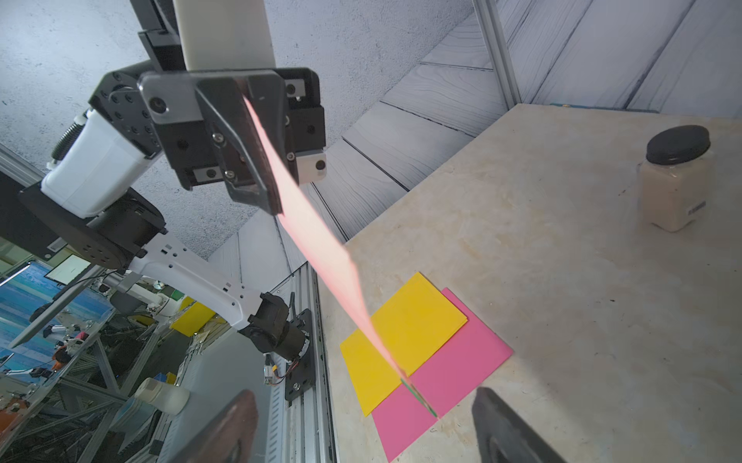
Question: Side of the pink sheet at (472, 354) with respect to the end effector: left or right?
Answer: right

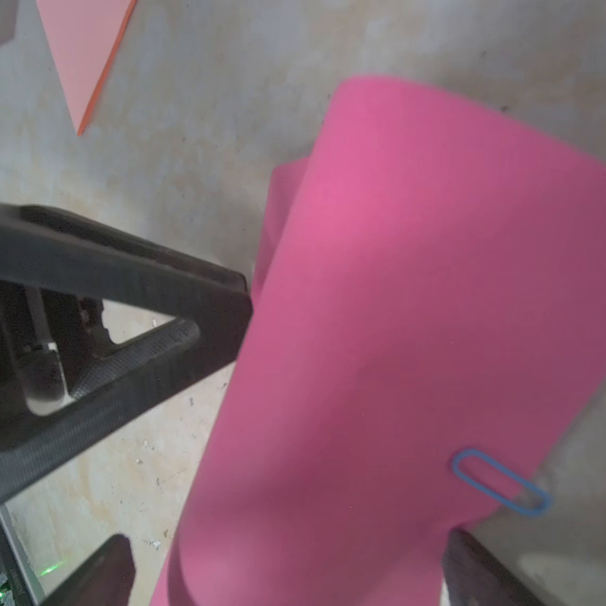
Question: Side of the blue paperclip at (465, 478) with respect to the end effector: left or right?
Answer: right

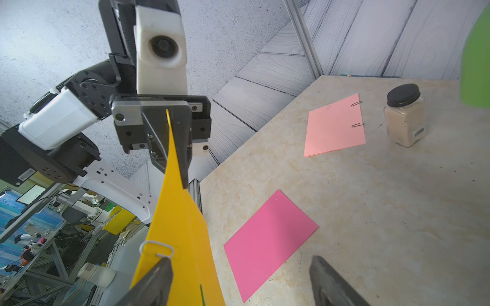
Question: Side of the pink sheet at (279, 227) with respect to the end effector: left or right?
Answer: right

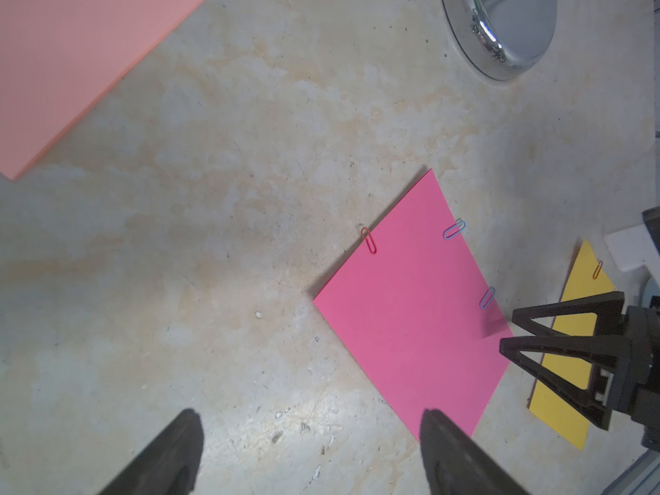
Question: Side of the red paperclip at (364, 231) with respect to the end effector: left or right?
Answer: right

